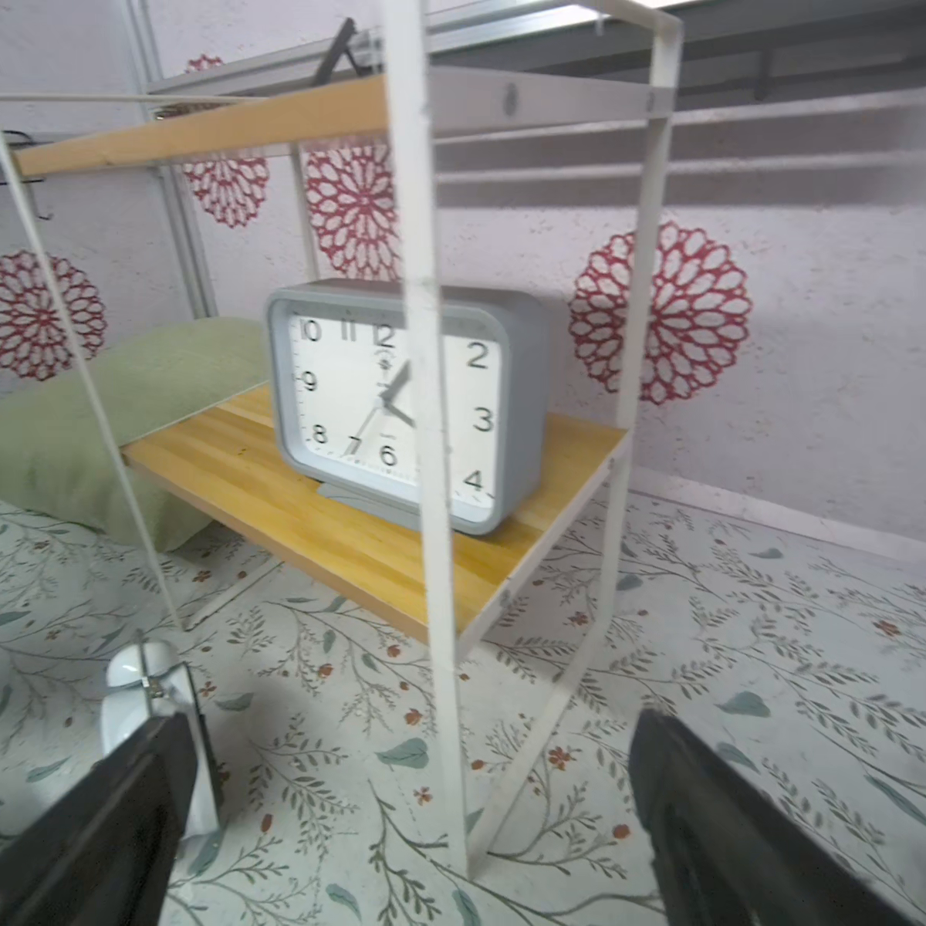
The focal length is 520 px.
Q: By how much, and which way, is the grey boxy clock at column 337, row 329 off to the side of the gripper?
[A] left: 40 millimeters [B] right: 40 millimeters
A: A
Q: By how much, and which way, is the floral cloth at column 888, row 696 off to the side of the gripper?
[A] right: 312 millimeters [B] left: 312 millimeters
A: A
Q: How much distance separates the camera from the floral cloth at column 888, row 696?
[A] 613 millimeters [B] 340 millimeters
A: B
